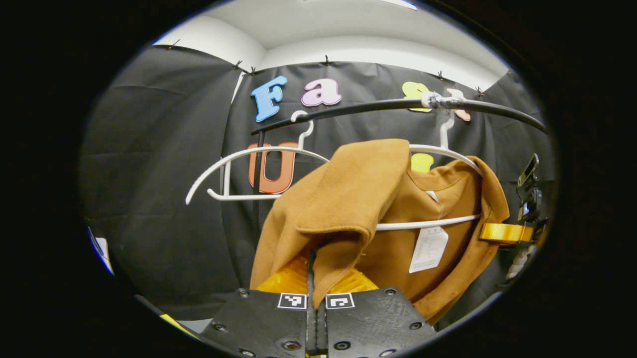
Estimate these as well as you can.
Report the depth value at the black rail seen at (x=378, y=105). [mm] No need to be exact. Answer in JSON. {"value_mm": 186}
Report the depth value at the surface at (x=386, y=228). [mm] No need to be exact. Answer in JSON. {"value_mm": 149}
Report the depth value at the brown coat seen at (x=358, y=198). [mm] No need to be exact. Answer in JSON. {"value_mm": 99}
Report the depth value at the surface at (x=279, y=174). [mm] No need to be exact. Answer in JSON. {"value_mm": 778}
Report the depth value at the surface at (x=290, y=129). [mm] No need to be exact. Answer in JSON. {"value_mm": 747}
Report the depth value at the surface at (x=365, y=207). [mm] No need to be exact. Answer in JSON. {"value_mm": 94}
Quick one: depth of the surface at (x=372, y=148) (mm)? No need to be exact. Answer in JSON. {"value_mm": 130}
Can you measure the brown coat seen at (x=358, y=198) to the black rail seen at (x=378, y=105) (mm)? No need to be exact. Answer in JSON. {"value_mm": 166}
